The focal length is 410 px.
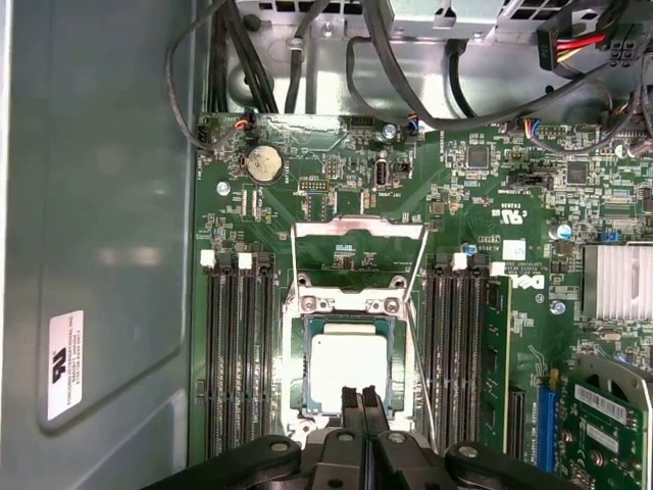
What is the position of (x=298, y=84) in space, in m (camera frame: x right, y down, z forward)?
(-0.016, -0.104, 0.249)

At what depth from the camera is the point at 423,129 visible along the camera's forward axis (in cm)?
23.5

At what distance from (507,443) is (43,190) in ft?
0.837

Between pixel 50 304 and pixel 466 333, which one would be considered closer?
pixel 50 304

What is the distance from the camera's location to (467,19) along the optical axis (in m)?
0.153

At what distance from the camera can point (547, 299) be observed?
23.6 centimetres

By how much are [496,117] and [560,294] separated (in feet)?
0.358

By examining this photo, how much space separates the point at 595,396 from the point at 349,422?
13.8 centimetres

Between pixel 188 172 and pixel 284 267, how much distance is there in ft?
0.251

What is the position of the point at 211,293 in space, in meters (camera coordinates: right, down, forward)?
(-0.064, 0.023, 0.230)

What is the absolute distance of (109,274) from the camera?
0.147 m

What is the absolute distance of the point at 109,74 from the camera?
144 millimetres

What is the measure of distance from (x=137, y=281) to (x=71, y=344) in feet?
0.158

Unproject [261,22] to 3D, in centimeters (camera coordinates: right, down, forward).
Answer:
(-3.9, -14.2, 24.9)

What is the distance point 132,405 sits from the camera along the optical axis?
0.551ft

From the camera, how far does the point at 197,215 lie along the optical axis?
0.234 metres

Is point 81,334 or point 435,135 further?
point 435,135

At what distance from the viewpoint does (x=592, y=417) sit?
0.638ft

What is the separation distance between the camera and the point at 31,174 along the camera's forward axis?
0.350 ft

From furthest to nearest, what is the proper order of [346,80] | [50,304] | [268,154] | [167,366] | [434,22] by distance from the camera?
[346,80] → [268,154] → [167,366] → [434,22] → [50,304]

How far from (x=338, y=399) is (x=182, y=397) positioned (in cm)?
9.0

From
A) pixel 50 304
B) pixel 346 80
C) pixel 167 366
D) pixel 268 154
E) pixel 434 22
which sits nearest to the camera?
pixel 50 304
